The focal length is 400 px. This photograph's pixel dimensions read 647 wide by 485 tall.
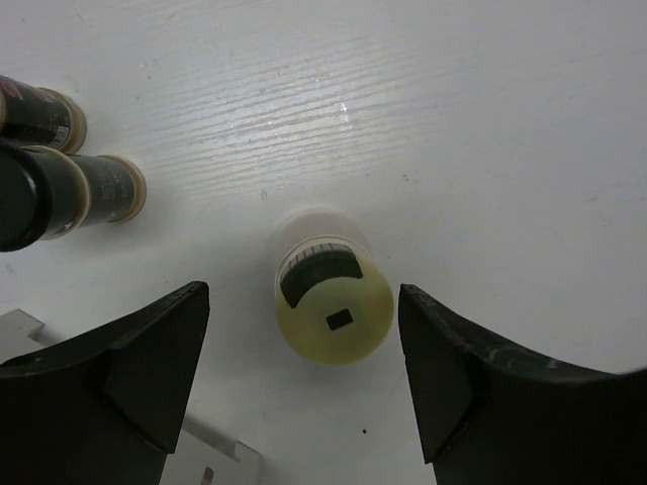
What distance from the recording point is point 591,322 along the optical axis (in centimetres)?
27.8

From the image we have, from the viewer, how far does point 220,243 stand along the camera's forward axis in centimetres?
25.5

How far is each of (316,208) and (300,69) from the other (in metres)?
0.086

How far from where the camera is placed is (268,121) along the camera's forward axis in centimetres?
24.5

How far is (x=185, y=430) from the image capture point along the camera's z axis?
27.2 centimetres

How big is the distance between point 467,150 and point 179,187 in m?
0.185

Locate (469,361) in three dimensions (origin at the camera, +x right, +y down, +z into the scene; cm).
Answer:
(3.1, 2.3, 7.9)

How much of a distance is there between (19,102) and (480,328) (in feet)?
0.712

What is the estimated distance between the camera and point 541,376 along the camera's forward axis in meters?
0.064

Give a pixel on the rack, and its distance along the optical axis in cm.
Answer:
[218,460], 24.8 cm

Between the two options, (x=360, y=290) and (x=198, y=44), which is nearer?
(x=360, y=290)

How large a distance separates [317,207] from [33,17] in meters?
0.199

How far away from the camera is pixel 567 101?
0.830 feet

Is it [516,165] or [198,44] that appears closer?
[198,44]

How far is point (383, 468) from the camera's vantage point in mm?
287

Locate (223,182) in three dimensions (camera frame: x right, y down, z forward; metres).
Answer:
(-0.058, -0.040, 0.249)

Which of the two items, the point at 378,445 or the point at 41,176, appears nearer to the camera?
the point at 41,176

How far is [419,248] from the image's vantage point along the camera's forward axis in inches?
10.34
